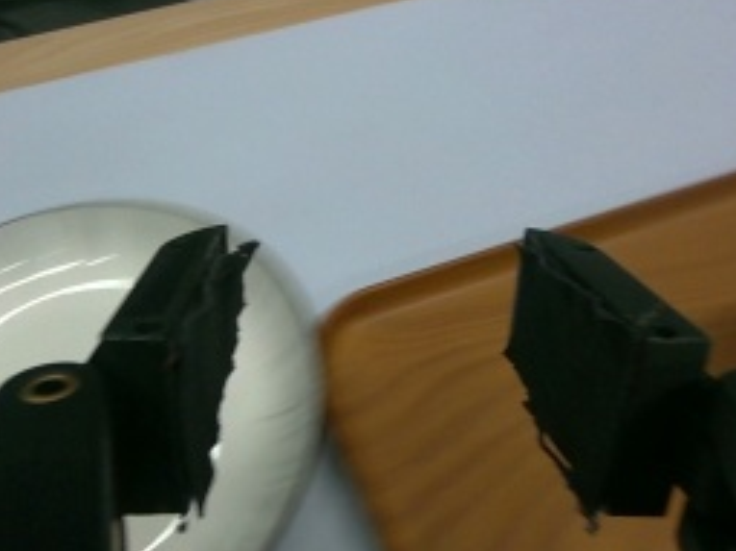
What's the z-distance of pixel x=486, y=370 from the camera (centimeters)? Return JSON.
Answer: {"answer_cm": 24.6}
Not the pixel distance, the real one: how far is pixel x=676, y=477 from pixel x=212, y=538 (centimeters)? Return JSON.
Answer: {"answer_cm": 15.7}
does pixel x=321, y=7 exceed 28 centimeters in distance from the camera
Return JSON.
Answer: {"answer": true}
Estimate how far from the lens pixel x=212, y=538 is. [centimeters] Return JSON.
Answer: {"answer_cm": 19.8}
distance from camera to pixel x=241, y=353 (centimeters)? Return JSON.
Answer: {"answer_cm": 24.0}
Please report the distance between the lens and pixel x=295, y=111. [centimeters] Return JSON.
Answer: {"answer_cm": 34.6}
